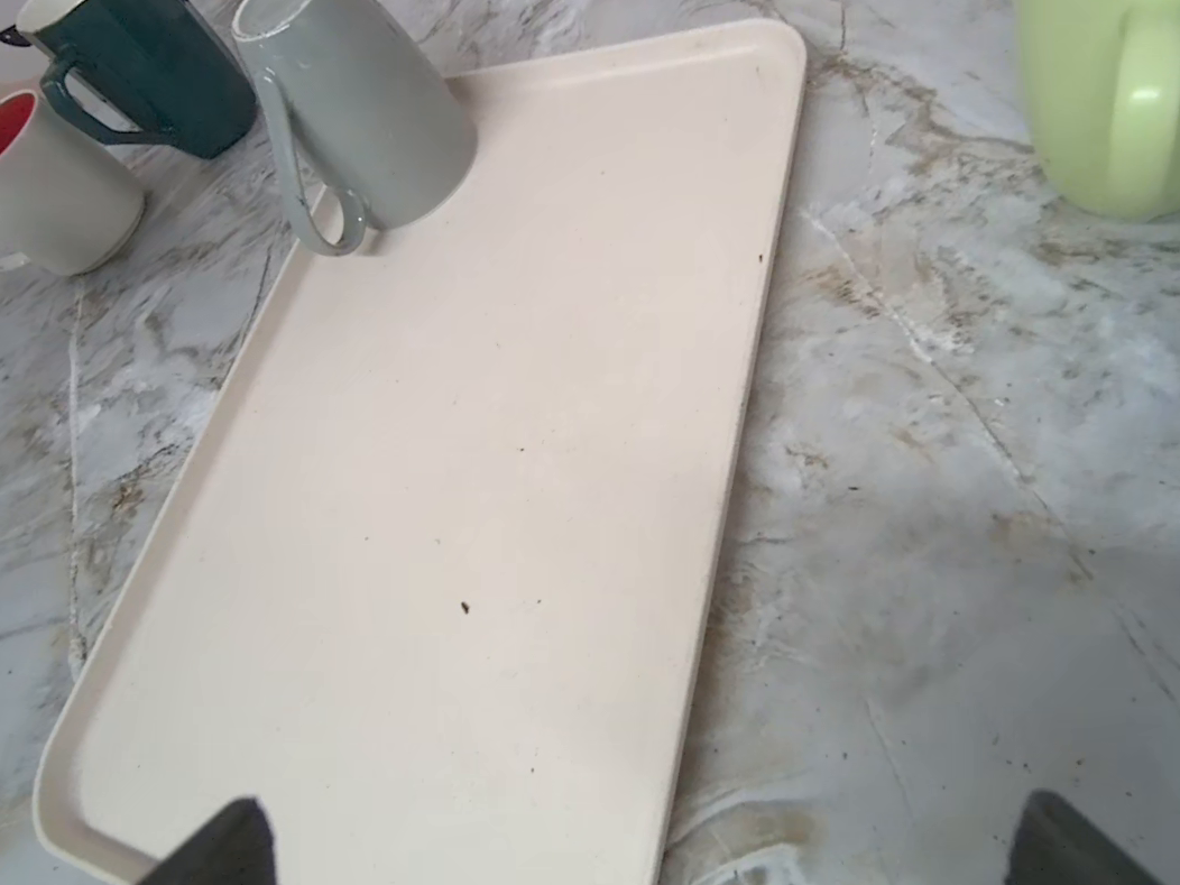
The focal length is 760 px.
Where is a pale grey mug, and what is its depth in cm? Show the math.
Pixel: (363, 113)
Edges: (268, 131), (425, 56)
Size in the image = √((425 - 268)² + (131 - 56)²) = 174 px
Physical size ≈ 8.0 cm
Distance = focal length × physical size / size in the image = 760 × 8.0 / 174 = 34.9 cm
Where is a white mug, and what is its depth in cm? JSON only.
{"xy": [35, 193], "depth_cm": 46.5}
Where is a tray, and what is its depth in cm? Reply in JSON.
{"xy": [402, 637], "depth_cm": 28.5}
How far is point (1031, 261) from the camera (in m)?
0.261
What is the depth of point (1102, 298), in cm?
24.6
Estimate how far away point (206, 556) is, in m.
0.344
